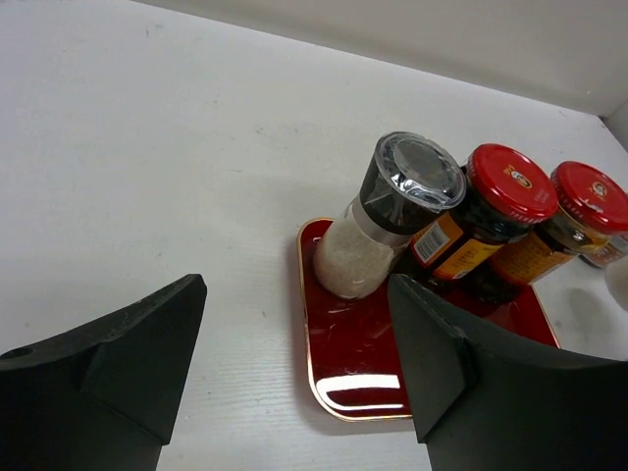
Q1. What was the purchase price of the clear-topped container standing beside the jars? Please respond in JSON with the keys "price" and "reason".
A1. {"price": null, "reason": "The purchase price cannot be determined from the photo."}

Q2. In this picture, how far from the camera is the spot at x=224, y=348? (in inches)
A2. 10.7 in, roughly.

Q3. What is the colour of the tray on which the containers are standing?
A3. Dark red, with a gold-coloured rim.

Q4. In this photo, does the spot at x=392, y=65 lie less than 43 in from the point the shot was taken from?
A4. yes

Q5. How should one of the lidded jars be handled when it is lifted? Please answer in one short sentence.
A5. Grip it firmly around the body and keep it upright, as it may be made of breakable glass.

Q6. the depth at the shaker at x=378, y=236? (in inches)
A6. About 10.1 in.

